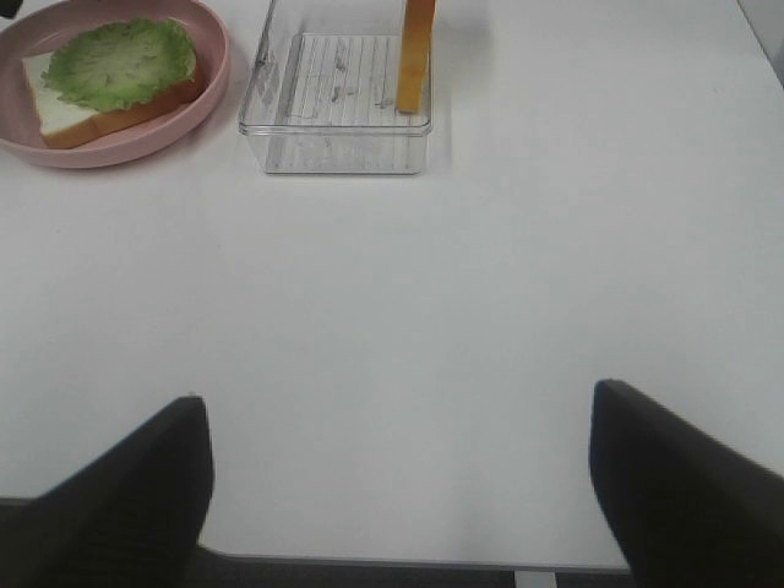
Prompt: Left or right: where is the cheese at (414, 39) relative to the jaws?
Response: right

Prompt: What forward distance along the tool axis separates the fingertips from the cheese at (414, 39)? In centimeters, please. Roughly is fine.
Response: 36 centimeters

